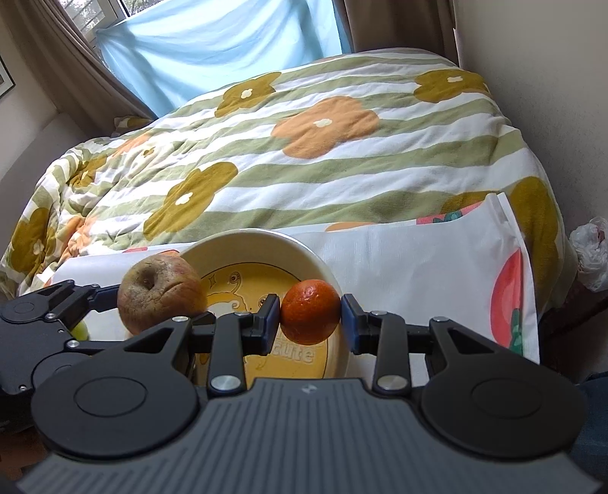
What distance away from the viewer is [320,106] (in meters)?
0.77

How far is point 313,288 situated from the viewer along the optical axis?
0.14m

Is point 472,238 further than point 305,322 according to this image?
Yes

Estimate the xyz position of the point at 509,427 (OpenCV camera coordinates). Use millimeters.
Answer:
(40, 38, 35)

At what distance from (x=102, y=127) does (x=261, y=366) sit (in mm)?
1930

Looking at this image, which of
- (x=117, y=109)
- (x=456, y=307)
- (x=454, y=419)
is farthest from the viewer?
(x=117, y=109)

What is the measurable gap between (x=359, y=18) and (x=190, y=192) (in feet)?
3.27

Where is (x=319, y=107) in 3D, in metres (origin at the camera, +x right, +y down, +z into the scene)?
(0.036, -0.368, 0.762)

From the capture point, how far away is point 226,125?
2.937ft

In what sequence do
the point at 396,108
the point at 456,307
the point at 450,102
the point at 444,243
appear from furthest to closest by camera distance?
1. the point at 396,108
2. the point at 450,102
3. the point at 444,243
4. the point at 456,307

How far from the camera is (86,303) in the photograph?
158 millimetres

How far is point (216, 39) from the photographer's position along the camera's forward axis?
114.2 cm

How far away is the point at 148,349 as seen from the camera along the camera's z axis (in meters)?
0.07

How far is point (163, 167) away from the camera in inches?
34.56

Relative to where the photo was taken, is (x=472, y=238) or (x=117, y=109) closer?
(x=472, y=238)

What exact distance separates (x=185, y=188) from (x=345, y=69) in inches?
26.02

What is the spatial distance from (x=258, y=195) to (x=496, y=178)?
0.48m

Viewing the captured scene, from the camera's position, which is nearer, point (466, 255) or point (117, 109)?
point (466, 255)

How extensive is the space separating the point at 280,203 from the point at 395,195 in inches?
8.96

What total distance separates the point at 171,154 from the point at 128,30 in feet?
3.19

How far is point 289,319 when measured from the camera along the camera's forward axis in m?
0.13

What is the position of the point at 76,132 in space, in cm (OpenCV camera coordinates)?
(-142.8, -63.0, 122.7)

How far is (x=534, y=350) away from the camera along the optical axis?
11.2 cm
